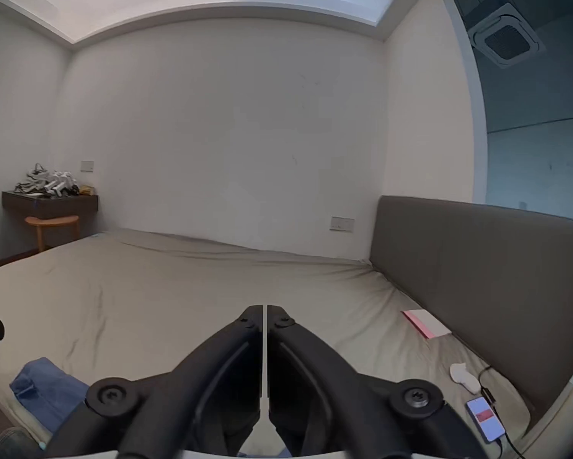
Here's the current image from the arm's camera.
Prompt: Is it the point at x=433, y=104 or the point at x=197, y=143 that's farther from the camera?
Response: The point at x=197, y=143.

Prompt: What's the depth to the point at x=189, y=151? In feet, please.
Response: 4.5 ft.

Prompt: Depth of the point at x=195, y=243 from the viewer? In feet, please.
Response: 4.5 ft.

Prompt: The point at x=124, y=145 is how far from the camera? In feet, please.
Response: 4.3 ft.

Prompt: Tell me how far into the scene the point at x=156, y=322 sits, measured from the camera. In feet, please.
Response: 1.8 ft.

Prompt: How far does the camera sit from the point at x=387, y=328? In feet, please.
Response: 2.4 ft.

